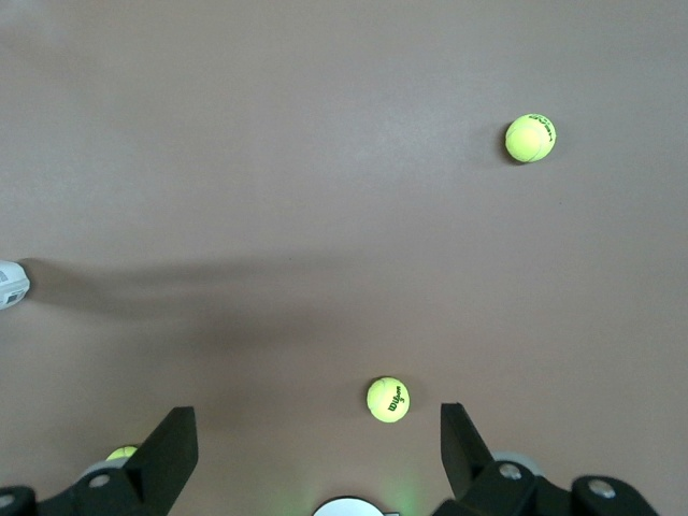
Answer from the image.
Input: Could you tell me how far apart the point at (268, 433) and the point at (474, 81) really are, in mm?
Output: 667mm or so.
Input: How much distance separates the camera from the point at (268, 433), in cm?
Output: The camera is 72.5cm from the point at (268, 433).
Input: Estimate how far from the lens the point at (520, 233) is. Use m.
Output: Maybe 0.657m.
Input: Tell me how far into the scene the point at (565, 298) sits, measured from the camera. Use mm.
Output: The point at (565, 298) sits about 674mm away.
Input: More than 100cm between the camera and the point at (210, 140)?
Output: No.
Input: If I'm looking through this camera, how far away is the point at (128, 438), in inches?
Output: It's roughly 28.8in from the lens.
